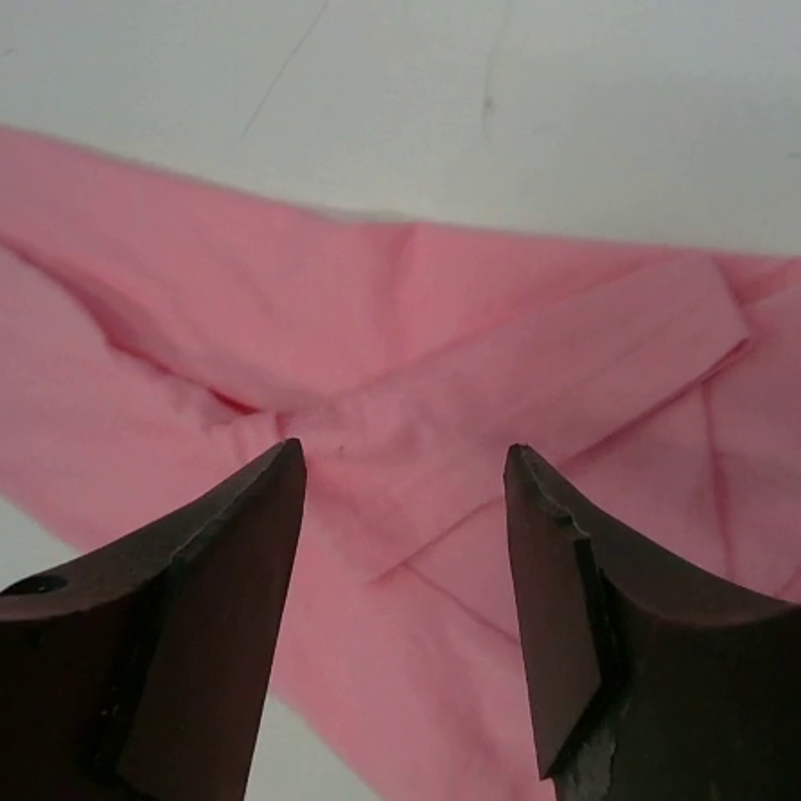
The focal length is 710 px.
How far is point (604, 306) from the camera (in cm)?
22.3
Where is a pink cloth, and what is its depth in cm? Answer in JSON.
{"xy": [96, 325], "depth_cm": 35.1}
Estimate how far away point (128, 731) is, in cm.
6.5
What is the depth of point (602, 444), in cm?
22.4
